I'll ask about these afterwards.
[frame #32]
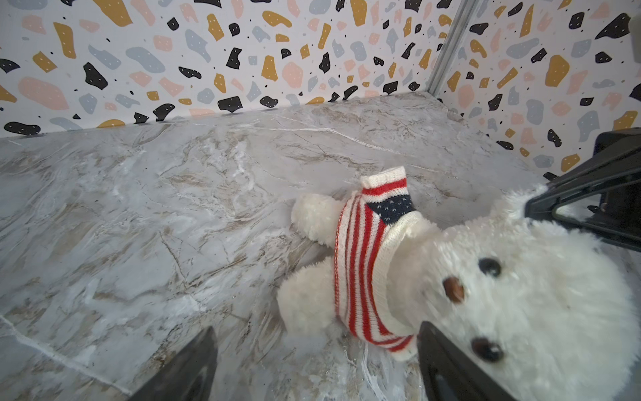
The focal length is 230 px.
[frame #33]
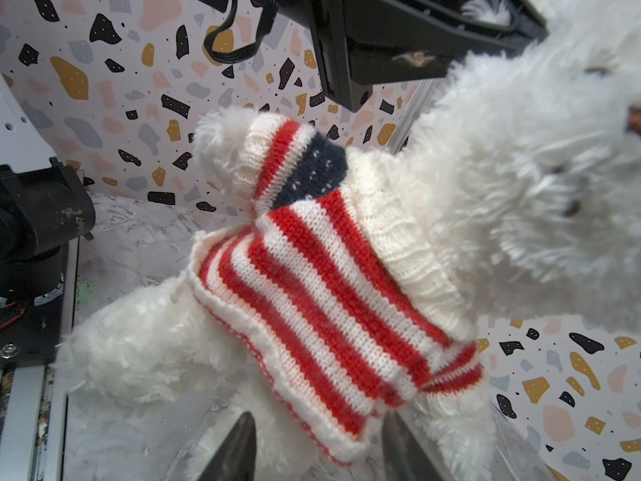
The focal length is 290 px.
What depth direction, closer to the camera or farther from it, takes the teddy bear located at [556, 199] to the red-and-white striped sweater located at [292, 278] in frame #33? farther
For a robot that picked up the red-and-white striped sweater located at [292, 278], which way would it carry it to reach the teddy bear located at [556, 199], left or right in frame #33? right
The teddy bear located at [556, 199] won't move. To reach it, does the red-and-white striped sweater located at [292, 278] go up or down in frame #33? up
